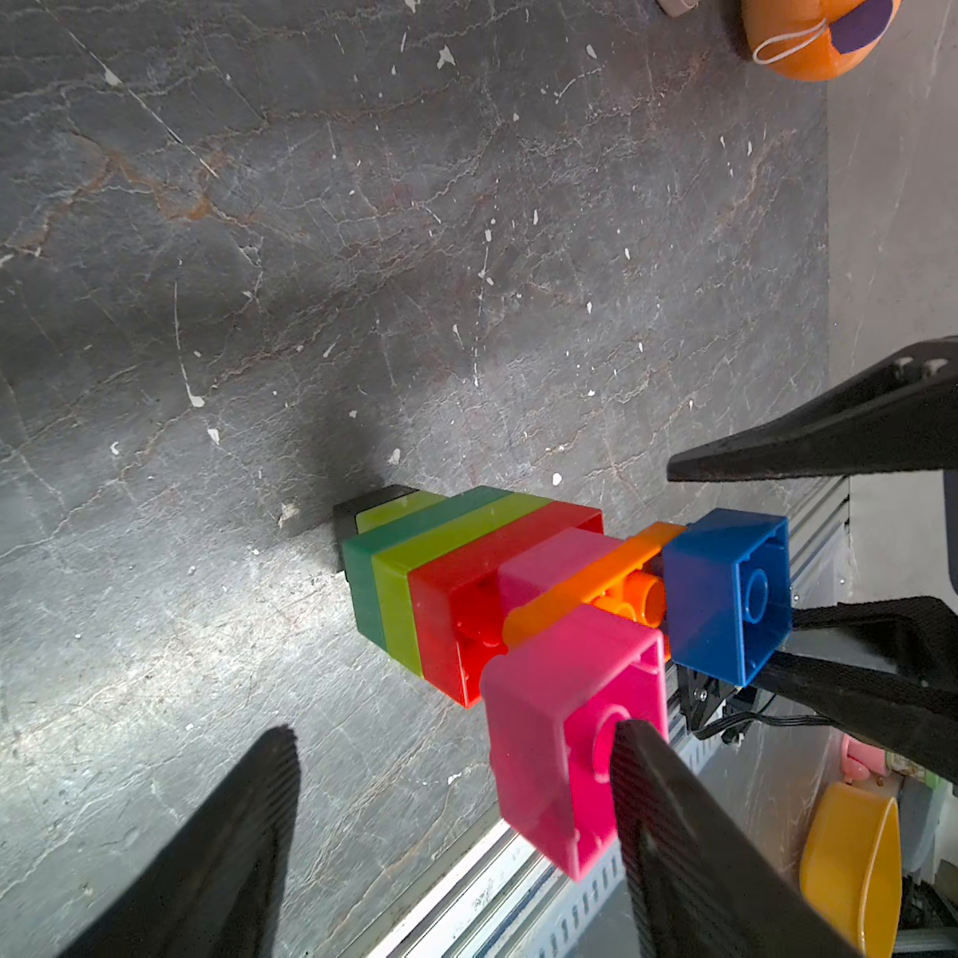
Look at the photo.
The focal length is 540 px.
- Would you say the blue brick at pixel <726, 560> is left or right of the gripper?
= right
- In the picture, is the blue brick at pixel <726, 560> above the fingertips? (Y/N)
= Y.
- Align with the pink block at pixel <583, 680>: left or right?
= right
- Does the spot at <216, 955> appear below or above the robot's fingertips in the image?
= Below.
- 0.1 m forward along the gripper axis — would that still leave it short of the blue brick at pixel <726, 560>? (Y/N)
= N.
